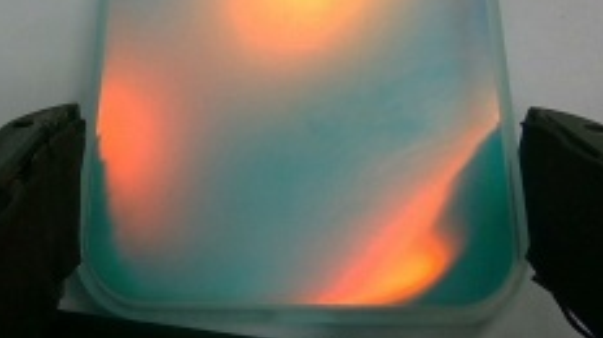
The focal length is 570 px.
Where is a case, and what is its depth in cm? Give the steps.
Location: (300, 58)
Opposite edges: (95, 70), (508, 88)
Apparent size = √((508 − 95)² + (88 − 70)²) = 413 px
Physical size ≈ 7.6 cm
Distance = focal length × physical size / apparent size = 570 × 7.6 / 413 = 10.5 cm
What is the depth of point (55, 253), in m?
0.08
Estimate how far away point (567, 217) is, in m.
0.07
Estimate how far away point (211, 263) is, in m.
0.09
